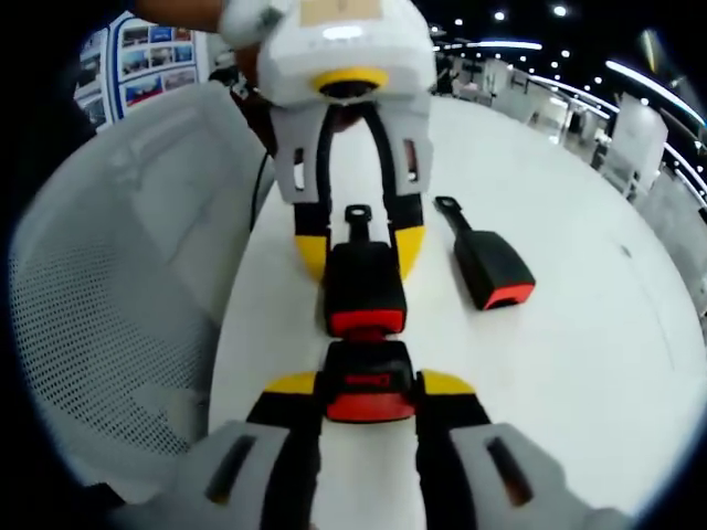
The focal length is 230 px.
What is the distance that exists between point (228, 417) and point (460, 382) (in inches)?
5.58

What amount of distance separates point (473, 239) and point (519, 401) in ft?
0.45

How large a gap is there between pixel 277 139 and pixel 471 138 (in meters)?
0.56

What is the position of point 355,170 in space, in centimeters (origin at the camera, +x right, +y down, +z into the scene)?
(-0.9, -14.6, 32.2)

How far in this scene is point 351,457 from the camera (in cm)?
10.2

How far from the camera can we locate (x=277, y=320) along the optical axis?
163 millimetres

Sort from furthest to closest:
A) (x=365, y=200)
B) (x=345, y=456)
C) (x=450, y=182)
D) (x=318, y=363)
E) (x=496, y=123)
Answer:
(x=496, y=123)
(x=450, y=182)
(x=365, y=200)
(x=318, y=363)
(x=345, y=456)

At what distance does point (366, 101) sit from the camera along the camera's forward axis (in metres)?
0.11

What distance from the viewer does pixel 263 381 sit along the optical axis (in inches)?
5.20

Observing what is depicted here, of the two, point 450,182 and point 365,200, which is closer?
point 365,200

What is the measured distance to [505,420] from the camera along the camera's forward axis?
108mm

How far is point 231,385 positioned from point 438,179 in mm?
342

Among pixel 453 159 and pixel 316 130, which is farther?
pixel 453 159

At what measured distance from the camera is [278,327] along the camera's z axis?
6.29 inches

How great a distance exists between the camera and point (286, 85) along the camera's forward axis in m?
0.07

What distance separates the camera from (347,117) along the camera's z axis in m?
0.13

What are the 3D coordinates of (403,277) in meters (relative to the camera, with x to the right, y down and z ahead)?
(0.032, 0.006, 0.175)

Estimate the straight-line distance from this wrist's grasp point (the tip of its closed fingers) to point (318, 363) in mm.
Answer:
36

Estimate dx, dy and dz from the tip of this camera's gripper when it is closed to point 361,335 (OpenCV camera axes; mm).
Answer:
(-4, -22, 12)

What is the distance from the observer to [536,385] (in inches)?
4.72

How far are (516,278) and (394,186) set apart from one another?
4.48 inches

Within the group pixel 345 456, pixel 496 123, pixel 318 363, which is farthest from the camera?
pixel 496 123

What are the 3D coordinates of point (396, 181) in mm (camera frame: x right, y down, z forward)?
(22, -55, 138)

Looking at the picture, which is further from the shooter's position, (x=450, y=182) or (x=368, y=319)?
(x=450, y=182)

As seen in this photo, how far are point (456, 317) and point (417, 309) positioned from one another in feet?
0.10

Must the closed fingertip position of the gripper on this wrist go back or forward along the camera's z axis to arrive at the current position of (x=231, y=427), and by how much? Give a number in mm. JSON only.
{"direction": "back", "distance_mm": 72}

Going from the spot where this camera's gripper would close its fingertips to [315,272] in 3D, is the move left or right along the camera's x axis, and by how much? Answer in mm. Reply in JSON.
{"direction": "left", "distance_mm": 38}
